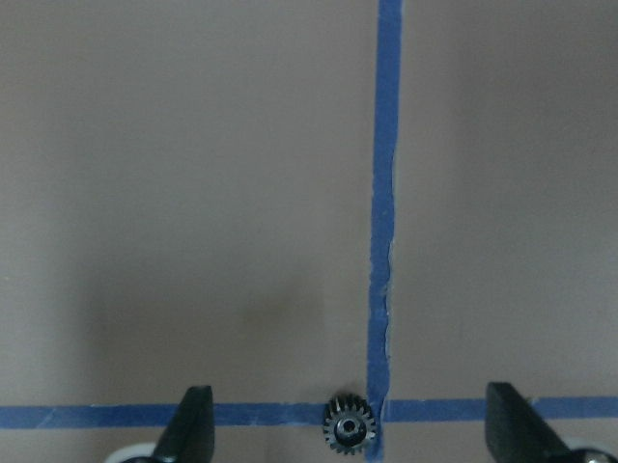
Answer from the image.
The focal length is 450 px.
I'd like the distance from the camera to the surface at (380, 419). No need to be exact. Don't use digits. one hundred ninety-four millimetres
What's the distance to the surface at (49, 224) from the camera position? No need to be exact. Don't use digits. one hundred eighty-three millimetres
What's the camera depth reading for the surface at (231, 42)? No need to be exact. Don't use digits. one hundred eighty millimetres
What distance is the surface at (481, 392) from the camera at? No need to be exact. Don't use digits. one hundred ninety-five millimetres
